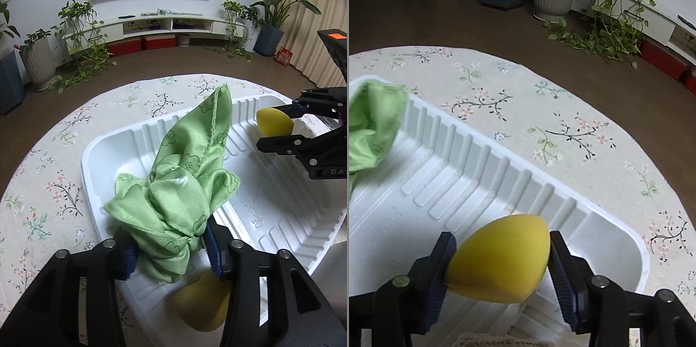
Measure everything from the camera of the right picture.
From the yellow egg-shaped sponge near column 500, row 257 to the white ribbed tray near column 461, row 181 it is 8.2 cm.
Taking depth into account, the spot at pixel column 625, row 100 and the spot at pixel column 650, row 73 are 47.4 cm apart.
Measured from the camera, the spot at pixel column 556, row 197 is 13.5 cm away.
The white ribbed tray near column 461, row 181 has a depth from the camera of 15.8 cm.
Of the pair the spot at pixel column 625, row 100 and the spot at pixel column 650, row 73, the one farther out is the spot at pixel column 650, row 73.
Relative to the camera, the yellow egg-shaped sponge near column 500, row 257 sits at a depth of 8.8 cm.
